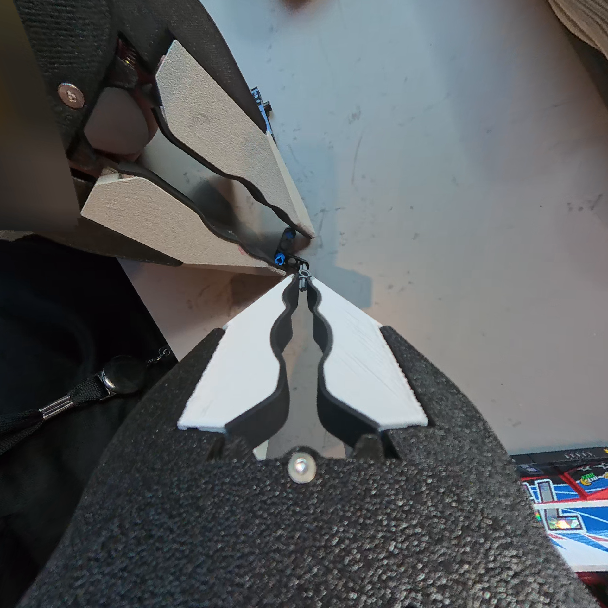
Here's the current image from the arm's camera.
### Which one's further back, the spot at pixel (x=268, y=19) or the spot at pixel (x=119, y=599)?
The spot at pixel (x=268, y=19).

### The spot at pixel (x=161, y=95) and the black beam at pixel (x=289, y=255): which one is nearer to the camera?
The spot at pixel (x=161, y=95).

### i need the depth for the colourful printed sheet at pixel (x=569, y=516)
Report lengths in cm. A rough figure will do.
Approx. 15 cm.

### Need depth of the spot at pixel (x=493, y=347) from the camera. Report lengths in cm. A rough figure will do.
Approx. 17 cm.

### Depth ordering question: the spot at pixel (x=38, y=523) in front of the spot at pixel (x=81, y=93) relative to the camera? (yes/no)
No.

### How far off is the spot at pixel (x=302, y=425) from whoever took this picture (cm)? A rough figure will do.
Approx. 19 cm.

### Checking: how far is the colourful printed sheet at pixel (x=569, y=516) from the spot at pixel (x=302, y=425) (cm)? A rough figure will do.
Approx. 16 cm.

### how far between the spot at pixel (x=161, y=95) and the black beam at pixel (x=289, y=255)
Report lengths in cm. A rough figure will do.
Approx. 10 cm.

